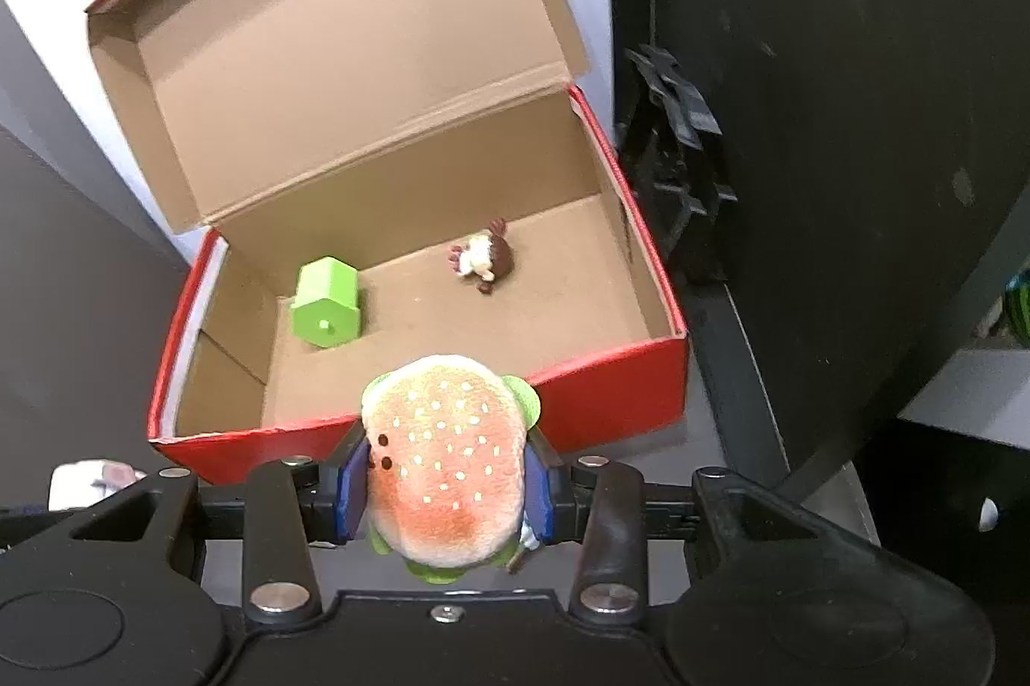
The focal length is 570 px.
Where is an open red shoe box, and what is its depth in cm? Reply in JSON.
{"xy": [611, 388], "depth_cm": 26.3}
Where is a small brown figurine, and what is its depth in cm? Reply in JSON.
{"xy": [481, 258], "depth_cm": 40.7}
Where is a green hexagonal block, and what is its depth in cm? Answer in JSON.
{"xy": [327, 303], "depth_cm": 41.7}
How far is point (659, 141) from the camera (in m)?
0.37
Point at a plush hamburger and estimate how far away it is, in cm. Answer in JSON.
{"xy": [443, 457], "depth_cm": 12.2}
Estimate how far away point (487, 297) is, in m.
0.42
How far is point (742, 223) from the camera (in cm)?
30.8
